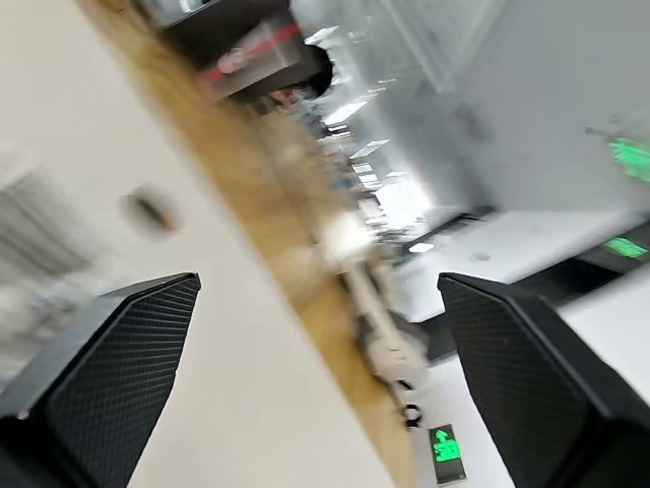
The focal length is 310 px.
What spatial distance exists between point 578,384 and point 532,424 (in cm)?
1.5

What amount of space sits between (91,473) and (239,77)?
2.319ft

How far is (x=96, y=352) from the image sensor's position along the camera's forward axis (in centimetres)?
5.8

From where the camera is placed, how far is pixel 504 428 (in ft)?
0.230

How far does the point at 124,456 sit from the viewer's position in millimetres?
66

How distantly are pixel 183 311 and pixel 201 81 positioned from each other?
2.209 feet

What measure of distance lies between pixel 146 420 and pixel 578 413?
88mm

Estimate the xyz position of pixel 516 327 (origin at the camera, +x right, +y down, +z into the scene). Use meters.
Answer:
(0.041, 0.014, 0.065)

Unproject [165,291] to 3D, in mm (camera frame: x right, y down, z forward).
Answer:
(-41, 7, 81)

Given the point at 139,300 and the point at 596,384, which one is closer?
the point at 596,384

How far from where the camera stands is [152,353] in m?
0.076

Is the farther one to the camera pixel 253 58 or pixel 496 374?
pixel 253 58

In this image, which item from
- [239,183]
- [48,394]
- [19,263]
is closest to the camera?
[48,394]

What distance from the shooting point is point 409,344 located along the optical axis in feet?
1.786

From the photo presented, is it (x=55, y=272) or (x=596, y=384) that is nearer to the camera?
(x=596, y=384)

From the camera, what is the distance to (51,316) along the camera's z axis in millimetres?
159

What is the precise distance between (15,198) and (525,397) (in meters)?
0.252

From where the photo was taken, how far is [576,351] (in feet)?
0.185

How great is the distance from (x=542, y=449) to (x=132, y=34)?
0.633m

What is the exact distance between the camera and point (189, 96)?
51.5 centimetres

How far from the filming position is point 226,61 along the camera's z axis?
59.9 centimetres

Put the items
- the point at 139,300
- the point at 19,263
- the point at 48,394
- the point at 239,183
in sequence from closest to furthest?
the point at 48,394 → the point at 139,300 → the point at 19,263 → the point at 239,183

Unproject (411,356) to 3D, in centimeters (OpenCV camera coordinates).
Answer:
(15.4, 16.0, 53.3)
